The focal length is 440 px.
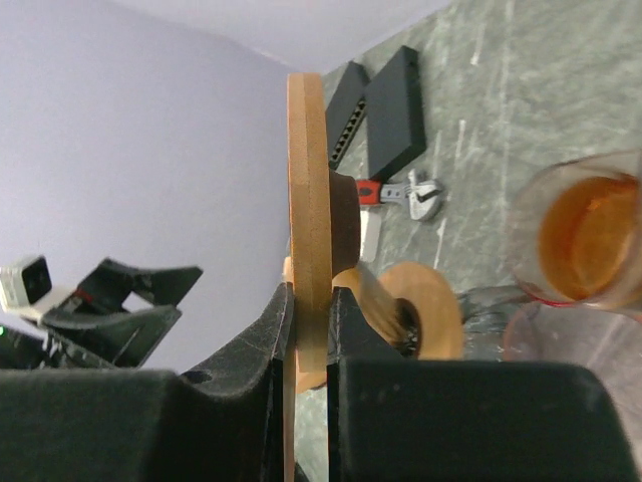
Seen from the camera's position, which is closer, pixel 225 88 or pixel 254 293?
pixel 225 88

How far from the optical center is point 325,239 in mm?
124

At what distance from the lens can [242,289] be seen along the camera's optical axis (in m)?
0.944

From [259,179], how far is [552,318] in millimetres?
698

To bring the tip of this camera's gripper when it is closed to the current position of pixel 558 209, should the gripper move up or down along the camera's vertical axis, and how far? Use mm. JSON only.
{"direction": "up", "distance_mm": 36}

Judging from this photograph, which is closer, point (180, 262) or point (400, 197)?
point (400, 197)

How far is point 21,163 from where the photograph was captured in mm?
764

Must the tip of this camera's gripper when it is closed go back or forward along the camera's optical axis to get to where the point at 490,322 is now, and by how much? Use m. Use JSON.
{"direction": "forward", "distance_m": 0.183}

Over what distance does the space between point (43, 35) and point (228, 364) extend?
90.2 cm

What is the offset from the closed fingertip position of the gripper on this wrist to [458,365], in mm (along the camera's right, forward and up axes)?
(10, -117, 9)

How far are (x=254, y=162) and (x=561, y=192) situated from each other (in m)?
0.760

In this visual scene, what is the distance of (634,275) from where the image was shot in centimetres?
18.2

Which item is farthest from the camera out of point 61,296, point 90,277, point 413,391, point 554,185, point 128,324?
point 90,277

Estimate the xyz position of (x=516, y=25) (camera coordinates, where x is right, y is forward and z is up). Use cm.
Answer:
(19.7, 42.8, 21.7)

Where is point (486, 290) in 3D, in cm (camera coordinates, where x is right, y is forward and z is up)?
(12.2, 31.6, -3.7)

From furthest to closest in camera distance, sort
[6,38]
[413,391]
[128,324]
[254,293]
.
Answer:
1. [254,293]
2. [6,38]
3. [128,324]
4. [413,391]

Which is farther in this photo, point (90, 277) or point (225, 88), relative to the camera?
point (225, 88)

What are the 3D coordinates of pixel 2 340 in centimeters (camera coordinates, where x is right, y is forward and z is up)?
(-32.8, 45.7, -10.3)

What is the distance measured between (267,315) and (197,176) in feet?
2.694

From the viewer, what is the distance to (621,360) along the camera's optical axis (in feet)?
0.951

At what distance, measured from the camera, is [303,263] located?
12.4 cm

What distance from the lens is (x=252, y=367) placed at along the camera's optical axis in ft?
0.256

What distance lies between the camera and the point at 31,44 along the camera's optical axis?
75.3 centimetres

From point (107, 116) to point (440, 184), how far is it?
0.636 metres

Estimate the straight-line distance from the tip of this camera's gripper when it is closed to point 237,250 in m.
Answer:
0.801

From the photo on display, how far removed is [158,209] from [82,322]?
47.3 cm

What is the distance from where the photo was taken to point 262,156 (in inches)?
36.67
